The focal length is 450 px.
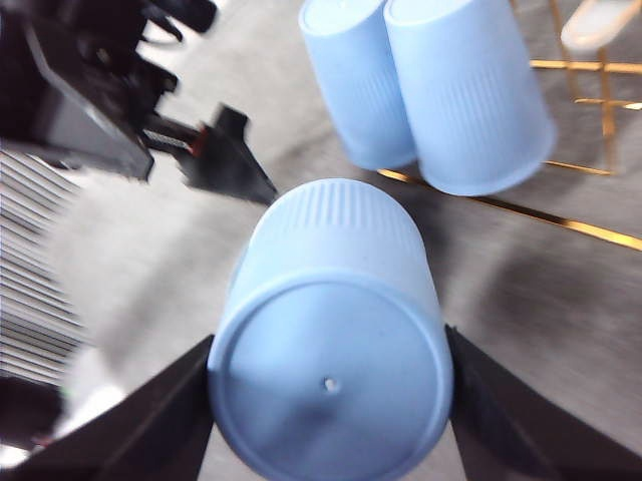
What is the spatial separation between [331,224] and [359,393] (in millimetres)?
39

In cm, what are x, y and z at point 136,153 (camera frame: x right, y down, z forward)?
(-10.4, -4.6, 24.5)

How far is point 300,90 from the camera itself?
534 millimetres

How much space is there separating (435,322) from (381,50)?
0.690 feet

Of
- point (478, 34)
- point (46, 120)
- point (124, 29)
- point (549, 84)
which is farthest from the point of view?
point (549, 84)

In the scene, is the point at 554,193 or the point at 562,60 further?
the point at 562,60

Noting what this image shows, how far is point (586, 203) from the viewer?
27.8 centimetres

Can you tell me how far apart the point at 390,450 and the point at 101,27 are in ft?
0.93

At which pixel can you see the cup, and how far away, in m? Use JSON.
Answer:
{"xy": [337, 331], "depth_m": 0.094}

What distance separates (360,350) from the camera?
0.10 m

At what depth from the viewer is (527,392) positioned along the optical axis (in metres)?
0.09

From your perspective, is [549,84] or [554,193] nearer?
[554,193]

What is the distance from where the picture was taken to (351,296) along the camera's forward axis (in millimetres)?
91

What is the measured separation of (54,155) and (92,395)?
0.30m

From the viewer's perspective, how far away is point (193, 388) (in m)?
0.10

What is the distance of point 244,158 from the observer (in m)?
0.33

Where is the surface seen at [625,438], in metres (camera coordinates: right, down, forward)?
(0.139, 0.094, 0.212)

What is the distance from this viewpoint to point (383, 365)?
0.313ft
